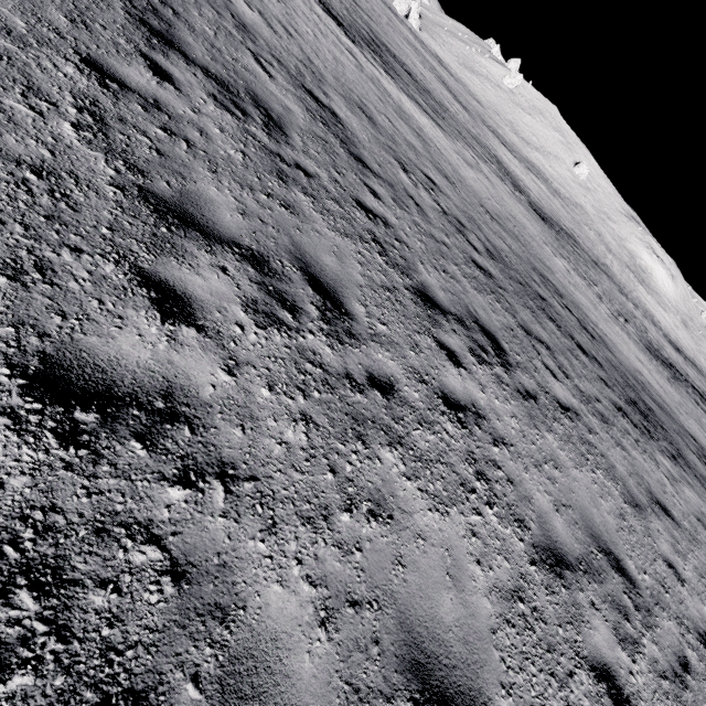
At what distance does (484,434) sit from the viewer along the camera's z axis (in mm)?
4945

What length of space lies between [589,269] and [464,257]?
2594cm

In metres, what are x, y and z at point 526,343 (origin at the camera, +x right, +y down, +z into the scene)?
(4.10, -0.22, 8.34)

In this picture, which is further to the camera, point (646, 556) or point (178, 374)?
point (646, 556)

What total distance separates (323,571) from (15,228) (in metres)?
3.25

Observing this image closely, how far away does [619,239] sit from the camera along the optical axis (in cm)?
6488

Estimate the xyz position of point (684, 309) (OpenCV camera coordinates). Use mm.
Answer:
(68141, -8957, 72562)

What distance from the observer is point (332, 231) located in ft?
17.9

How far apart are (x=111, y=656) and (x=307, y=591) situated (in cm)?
111

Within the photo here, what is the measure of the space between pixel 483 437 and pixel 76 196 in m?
5.16

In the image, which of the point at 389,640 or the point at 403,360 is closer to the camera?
the point at 389,640

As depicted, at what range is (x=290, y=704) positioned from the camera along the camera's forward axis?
2.00m

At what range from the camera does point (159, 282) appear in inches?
117

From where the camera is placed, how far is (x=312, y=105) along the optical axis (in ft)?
27.0

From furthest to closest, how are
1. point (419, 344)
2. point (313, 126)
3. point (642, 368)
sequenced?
point (642, 368) → point (313, 126) → point (419, 344)

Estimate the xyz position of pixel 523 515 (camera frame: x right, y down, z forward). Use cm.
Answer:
(214, 205, 444)

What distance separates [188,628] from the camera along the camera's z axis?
6.23ft

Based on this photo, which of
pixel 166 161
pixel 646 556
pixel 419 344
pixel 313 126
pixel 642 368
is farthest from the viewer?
pixel 642 368

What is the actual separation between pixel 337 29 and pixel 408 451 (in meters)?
20.9

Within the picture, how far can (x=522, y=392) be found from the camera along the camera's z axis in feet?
21.6

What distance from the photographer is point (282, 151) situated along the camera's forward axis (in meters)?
5.91

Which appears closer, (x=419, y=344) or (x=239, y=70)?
(x=419, y=344)

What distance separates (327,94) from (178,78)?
5.67 metres
